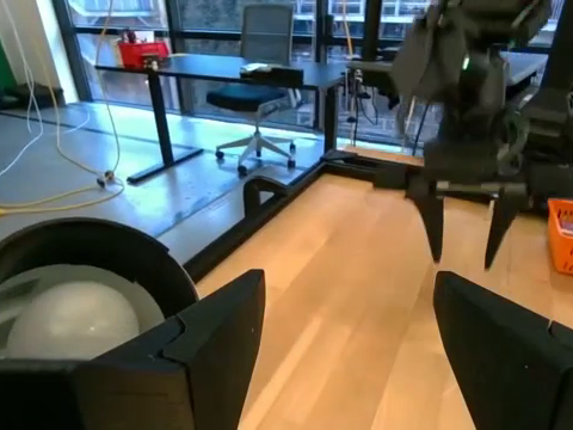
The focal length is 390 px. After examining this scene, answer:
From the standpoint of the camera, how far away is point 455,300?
0.089 metres

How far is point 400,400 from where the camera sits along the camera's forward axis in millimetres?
321

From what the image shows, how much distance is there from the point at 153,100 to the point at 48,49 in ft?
7.364

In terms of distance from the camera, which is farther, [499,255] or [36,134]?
[36,134]

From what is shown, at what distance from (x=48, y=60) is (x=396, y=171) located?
189.40 inches

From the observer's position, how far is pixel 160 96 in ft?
9.583

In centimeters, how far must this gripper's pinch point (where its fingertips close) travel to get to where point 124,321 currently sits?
15.5

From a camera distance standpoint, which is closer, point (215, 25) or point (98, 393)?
point (98, 393)

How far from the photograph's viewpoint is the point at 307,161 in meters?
3.207

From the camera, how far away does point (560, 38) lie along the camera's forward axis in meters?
0.493

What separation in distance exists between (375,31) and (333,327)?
39.35 inches

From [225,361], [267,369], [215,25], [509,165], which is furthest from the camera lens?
[215,25]

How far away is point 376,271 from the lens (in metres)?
0.484

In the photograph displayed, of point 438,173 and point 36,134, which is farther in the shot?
point 36,134

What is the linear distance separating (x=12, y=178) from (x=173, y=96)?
1746mm

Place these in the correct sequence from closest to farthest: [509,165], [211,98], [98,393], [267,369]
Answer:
[98,393], [509,165], [267,369], [211,98]

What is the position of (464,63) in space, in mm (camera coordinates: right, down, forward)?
(140, -118, 293)

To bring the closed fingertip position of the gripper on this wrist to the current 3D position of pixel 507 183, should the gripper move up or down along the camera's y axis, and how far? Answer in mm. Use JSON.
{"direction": "up", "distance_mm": 49}

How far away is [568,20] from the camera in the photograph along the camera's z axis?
0.478 m

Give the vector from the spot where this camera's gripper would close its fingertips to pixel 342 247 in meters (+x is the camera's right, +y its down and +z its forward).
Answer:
(0.060, 0.025, 0.424)

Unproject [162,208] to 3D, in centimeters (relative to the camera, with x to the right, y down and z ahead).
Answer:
(-80.1, -4.2, 258.6)

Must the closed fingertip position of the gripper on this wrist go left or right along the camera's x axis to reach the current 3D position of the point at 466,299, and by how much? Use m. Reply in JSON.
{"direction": "right", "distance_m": 0.023}

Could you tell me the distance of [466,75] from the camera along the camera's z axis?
29.6 cm

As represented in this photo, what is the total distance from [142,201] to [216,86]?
112.9 centimetres

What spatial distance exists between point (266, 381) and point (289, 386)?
0.021 metres

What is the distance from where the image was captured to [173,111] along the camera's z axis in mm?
4238

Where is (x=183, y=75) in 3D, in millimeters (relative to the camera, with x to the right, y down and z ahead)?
(-596, -810, 2299)
